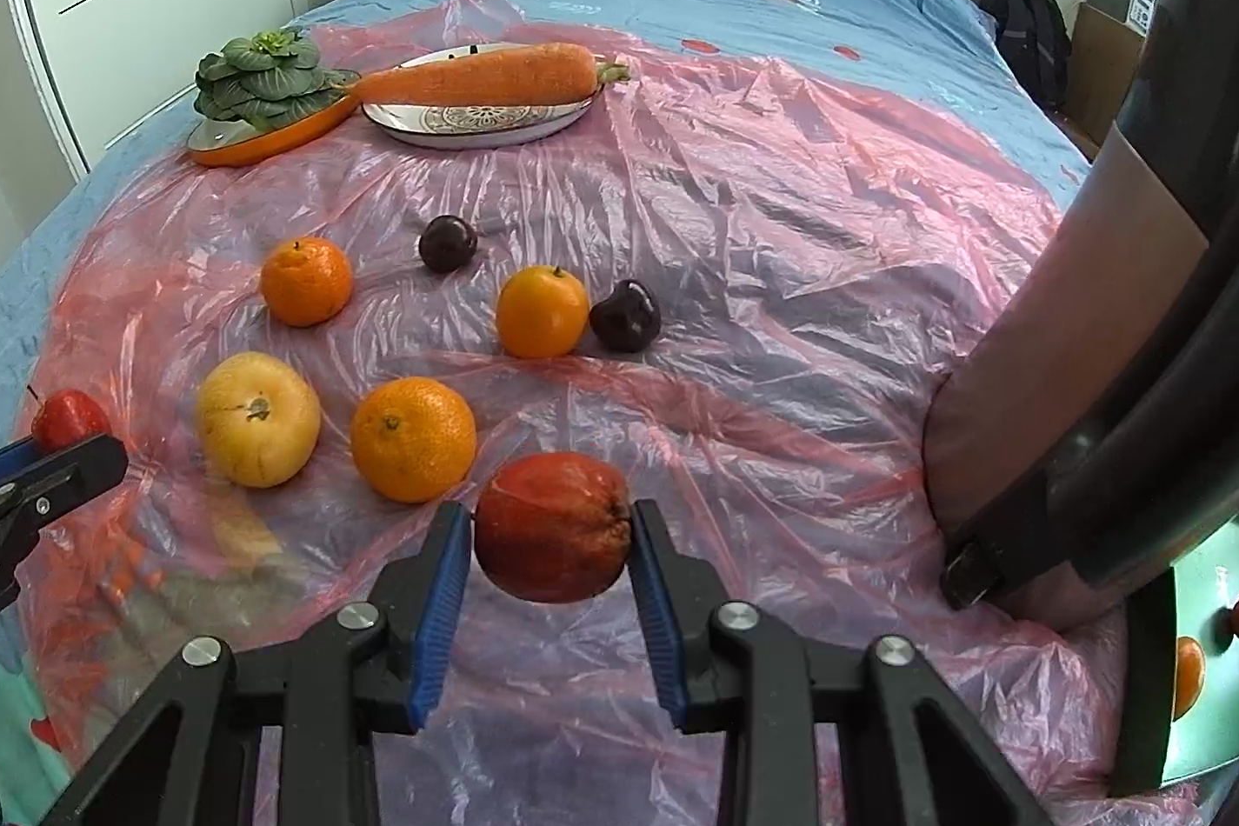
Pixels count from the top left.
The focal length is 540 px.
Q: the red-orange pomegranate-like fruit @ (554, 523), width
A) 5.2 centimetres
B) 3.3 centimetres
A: B) 3.3 centimetres
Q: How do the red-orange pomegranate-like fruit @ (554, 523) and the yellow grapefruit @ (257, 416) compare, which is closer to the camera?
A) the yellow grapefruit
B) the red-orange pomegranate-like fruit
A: B) the red-orange pomegranate-like fruit
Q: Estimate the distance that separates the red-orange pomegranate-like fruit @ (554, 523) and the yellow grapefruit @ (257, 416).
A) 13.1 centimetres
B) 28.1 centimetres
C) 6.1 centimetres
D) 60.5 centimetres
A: A) 13.1 centimetres
